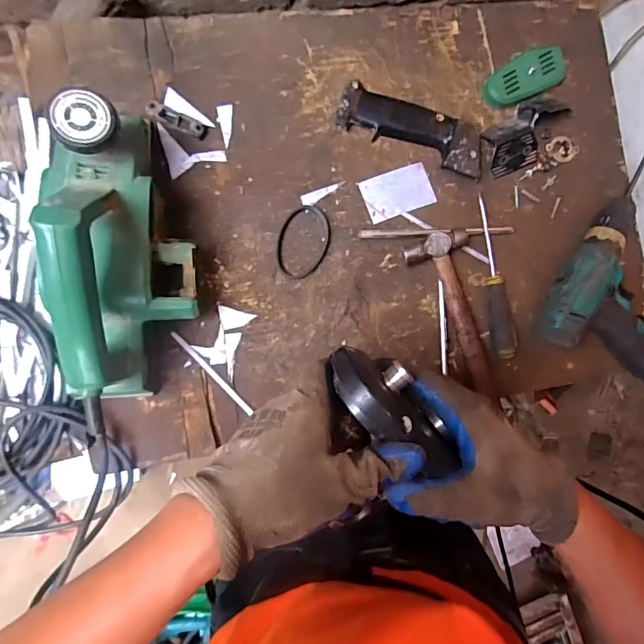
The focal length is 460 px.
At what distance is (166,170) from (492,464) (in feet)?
1.446

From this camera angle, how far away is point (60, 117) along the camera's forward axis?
1.335 ft

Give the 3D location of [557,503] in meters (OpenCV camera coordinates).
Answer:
(0.161, 0.123, 0.295)

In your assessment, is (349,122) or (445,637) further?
(349,122)

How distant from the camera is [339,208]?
20.77 inches

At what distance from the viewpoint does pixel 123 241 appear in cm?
43.1

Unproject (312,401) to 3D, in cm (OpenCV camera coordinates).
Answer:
(-0.4, 5.0, 28.9)

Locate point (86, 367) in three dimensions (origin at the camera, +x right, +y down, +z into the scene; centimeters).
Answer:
(-18.8, 3.8, 39.7)

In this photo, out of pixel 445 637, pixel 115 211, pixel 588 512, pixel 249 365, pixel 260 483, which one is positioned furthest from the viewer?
pixel 249 365

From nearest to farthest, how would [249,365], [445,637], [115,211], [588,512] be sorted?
[588,512]
[445,637]
[115,211]
[249,365]

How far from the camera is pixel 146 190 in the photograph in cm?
44.3

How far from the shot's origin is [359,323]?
52.2 centimetres

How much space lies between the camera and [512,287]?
1.769ft

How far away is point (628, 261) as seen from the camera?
0.541 meters

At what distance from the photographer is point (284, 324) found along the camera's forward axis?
1.716 feet

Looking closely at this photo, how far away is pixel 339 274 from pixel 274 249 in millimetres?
77

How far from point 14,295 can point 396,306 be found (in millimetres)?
396

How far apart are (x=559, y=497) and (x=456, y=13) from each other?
21.94 inches

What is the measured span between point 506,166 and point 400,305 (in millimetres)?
211

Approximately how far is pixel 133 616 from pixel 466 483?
0.198 meters

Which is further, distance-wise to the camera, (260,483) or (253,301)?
(253,301)

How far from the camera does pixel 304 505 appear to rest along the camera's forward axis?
0.258 metres
